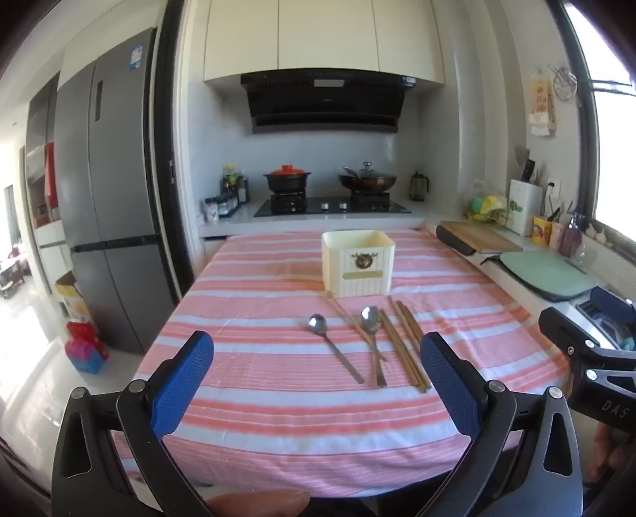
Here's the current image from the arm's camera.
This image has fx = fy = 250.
### What depth does the camera see the point at (187, 144) at?
Its depth is about 832 millimetres.

### Distance of the point at (136, 125) from the lens?
722 millimetres.

### what depth is the point at (459, 209) at
About 1097 millimetres.

### I need the actual distance from the point at (264, 162) to the point at (187, 144), not the on-screen one.
Roughly 651 millimetres.

### For this image, determine the depth of the point at (426, 147).
The point at (426, 147) sits about 1311 millimetres away.

### I'm wondering how far the point at (136, 125) is from the point at (426, 147).
About 1591 millimetres apart.

### Estimate the camera's range to the point at (264, 162).
Looks like 1433 millimetres.

### Give me the range from the camera to the point at (434, 294).
566 millimetres or so.

